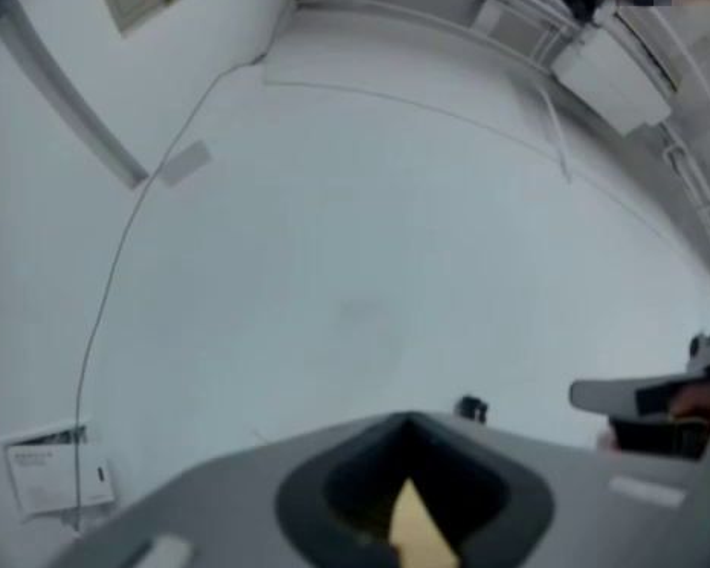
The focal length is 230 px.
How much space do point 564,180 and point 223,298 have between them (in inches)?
63.31

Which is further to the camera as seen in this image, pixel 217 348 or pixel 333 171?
pixel 333 171

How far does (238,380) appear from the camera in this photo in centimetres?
59.2

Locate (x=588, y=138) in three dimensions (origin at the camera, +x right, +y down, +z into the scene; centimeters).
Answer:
(175.0, -123.0, 107.7)

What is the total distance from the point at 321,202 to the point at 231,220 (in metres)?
0.29

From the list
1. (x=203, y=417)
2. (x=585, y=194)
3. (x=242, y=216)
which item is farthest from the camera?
(x=585, y=194)

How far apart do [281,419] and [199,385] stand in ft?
0.84

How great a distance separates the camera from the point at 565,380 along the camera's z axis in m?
0.62

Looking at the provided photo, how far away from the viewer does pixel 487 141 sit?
87.0cm

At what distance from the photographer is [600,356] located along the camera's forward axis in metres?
0.64

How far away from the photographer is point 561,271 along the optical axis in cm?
72.9

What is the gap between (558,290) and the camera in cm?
70.6

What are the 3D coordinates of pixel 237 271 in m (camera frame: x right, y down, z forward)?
(-0.346, -0.040, 0.666)

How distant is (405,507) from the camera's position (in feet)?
1.05

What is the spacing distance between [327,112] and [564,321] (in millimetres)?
1286

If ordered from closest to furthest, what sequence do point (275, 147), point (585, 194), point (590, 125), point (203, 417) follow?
point (203, 417)
point (275, 147)
point (585, 194)
point (590, 125)

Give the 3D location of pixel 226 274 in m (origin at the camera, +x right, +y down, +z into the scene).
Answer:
(-0.379, -0.032, 0.663)

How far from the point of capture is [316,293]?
2.169 feet

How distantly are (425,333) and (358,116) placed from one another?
0.88 meters

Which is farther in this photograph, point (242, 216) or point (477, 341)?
point (242, 216)

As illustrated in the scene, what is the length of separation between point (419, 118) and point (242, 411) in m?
1.25

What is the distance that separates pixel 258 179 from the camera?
74.6cm

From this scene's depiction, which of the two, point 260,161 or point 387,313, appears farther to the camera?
point 260,161
